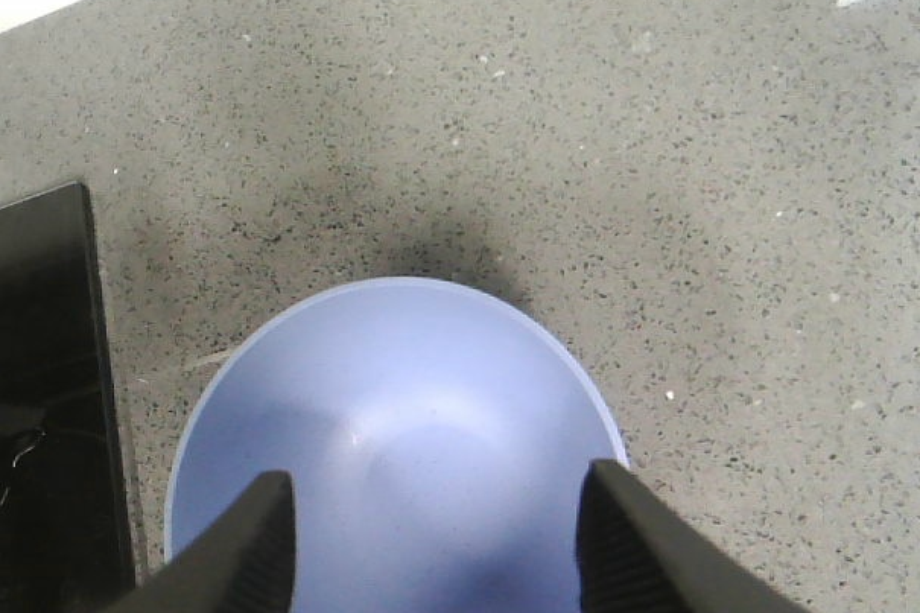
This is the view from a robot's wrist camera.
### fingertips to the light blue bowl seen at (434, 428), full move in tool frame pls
Left: 2 mm, down: 76 mm, forward: 166 mm.

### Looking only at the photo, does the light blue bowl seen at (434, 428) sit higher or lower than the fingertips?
Higher.

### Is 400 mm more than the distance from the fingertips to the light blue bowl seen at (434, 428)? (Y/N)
Y.

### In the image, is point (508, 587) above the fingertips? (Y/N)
N.

